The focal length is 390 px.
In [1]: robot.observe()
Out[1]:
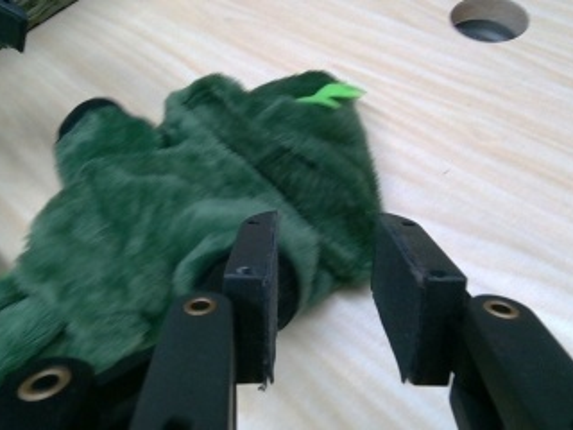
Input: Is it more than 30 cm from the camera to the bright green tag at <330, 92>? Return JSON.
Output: {"estimate": false}
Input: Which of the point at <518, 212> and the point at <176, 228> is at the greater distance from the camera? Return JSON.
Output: {"estimate": "point at <518, 212>"}
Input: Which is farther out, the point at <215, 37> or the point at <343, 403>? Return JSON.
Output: {"estimate": "point at <215, 37>"}
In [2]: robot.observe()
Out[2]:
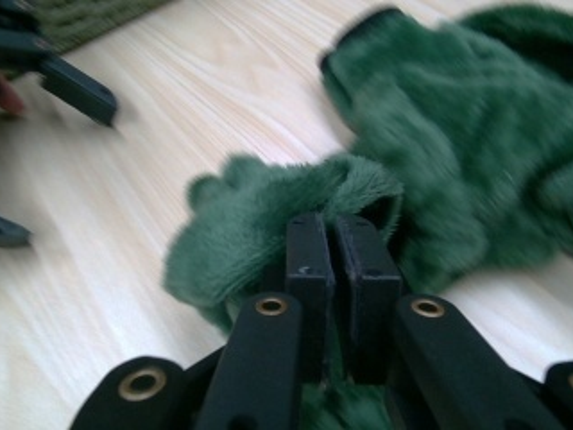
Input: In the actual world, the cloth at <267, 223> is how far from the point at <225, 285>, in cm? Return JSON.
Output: {"estimate_cm": 2}
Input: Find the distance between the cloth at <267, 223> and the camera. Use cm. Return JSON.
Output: {"estimate_cm": 10}
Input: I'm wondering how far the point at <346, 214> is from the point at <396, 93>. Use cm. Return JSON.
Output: {"estimate_cm": 8}
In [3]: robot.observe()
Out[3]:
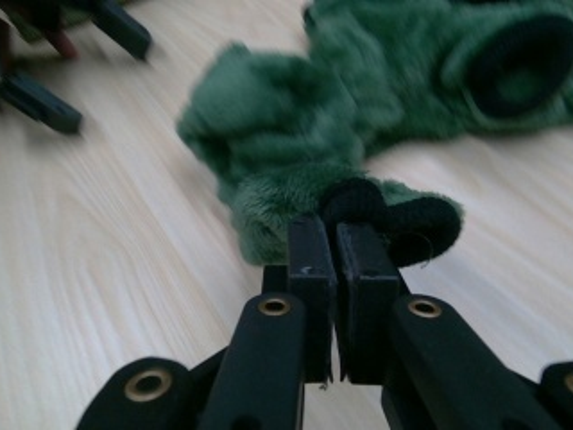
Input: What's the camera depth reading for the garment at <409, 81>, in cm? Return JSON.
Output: {"estimate_cm": 19}
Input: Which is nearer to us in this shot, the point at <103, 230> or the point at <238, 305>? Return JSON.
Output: {"estimate": "point at <238, 305>"}
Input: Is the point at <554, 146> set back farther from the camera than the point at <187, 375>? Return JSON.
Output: {"estimate": true}
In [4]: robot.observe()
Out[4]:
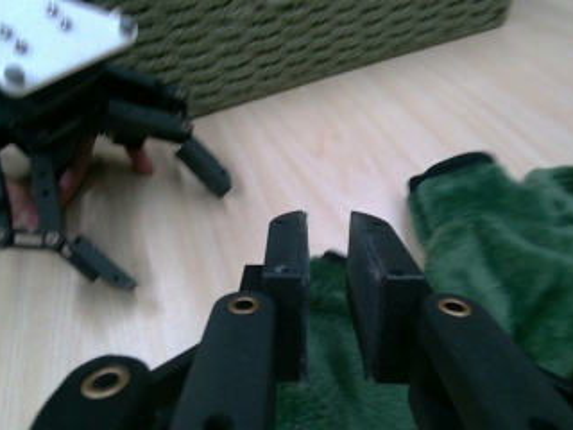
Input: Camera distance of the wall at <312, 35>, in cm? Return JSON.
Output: {"estimate_cm": 31}
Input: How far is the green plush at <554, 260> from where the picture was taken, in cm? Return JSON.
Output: {"estimate_cm": 16}
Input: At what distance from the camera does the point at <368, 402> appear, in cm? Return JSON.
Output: {"estimate_cm": 16}
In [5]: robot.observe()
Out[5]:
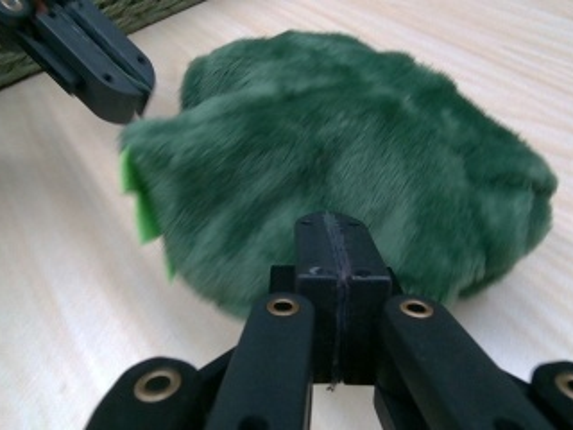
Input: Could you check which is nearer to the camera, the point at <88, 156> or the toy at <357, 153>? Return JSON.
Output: {"estimate": "toy at <357, 153>"}
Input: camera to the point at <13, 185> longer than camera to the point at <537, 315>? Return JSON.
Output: {"estimate": true}
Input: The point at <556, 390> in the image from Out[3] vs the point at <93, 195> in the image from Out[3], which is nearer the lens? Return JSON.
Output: {"estimate": "point at <556, 390> in the image from Out[3]"}
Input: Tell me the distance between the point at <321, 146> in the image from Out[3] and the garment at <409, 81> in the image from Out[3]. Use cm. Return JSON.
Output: {"estimate_cm": 6}
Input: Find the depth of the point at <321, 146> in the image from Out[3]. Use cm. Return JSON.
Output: {"estimate_cm": 18}
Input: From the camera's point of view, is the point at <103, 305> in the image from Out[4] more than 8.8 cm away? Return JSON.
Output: {"estimate": true}
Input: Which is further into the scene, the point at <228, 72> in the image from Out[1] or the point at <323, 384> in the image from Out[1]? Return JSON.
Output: {"estimate": "point at <228, 72> in the image from Out[1]"}
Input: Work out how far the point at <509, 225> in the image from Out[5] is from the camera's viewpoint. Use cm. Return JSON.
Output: {"estimate_cm": 12}
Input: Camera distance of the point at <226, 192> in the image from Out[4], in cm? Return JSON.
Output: {"estimate_cm": 25}
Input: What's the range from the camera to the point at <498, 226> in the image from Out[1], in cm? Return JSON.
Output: {"estimate_cm": 19}
